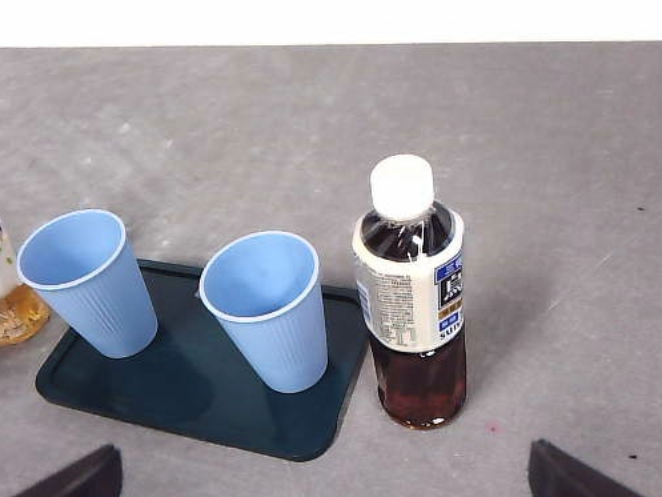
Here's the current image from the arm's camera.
to point at the white cap near <401, 179> how must the gripper move in left right and up down
I need it in m. 0.037 meters to the right, 0.029 meters up.
how much do we shift the wrist sideways to center the fingers on the bottle near <408, 243>
I need it in m. 0.042 meters to the right.
Robot self-check: advance 0.2 meters in gripper direction; still short of the tray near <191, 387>? Yes.
Is the tray further left than the gripper is? Yes.
